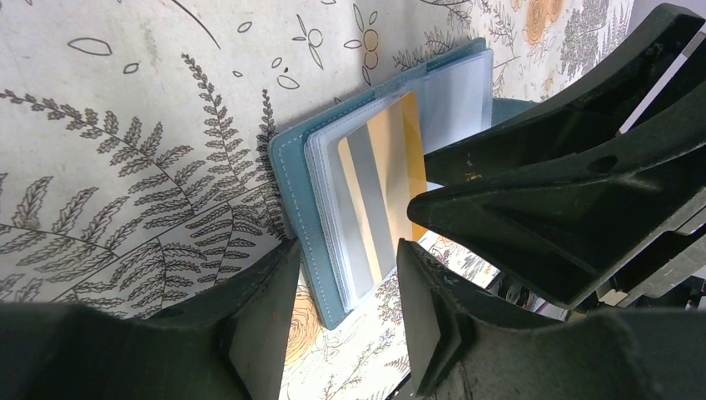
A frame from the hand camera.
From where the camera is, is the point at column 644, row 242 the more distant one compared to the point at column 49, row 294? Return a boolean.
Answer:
True
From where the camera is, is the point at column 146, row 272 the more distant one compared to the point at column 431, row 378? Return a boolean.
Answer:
True
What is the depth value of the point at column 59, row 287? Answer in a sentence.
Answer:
I'd estimate 9.5 centimeters.
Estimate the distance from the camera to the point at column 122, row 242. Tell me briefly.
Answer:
Roughly 10.4 centimeters.
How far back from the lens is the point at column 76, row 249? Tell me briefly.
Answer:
9.6 centimeters.
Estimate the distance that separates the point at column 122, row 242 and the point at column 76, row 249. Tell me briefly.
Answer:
Around 1.1 centimeters.
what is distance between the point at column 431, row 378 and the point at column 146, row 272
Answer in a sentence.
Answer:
They're about 9.0 centimeters apart.
